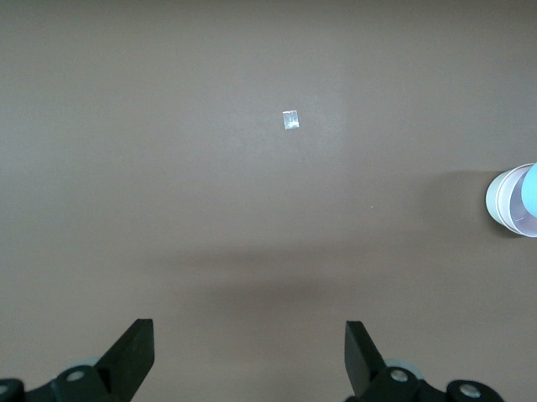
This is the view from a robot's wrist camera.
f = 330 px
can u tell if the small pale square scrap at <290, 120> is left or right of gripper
right
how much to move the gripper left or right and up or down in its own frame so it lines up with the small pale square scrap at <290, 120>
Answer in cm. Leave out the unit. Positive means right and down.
[4.3, -17.2]
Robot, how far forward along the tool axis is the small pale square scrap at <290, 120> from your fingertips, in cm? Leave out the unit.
41.2
